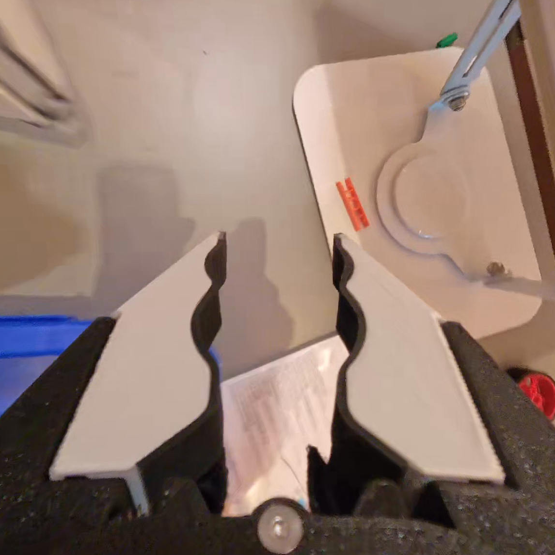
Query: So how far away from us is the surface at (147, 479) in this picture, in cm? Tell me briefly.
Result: From where the picture was taken, the surface at (147, 479) is about 6.3 centimetres away.
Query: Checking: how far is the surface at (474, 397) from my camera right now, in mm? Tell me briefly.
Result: In this image, the depth of the surface at (474, 397) is roughly 74 millimetres.
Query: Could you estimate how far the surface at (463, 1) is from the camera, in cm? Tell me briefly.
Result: The range from the camera to the surface at (463, 1) is 31.9 centimetres.
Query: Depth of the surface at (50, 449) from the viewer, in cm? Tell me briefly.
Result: Measured from the camera, the surface at (50, 449) is 6.5 centimetres away.
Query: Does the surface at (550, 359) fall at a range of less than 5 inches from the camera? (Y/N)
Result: N
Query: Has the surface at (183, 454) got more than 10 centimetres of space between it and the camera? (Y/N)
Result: N
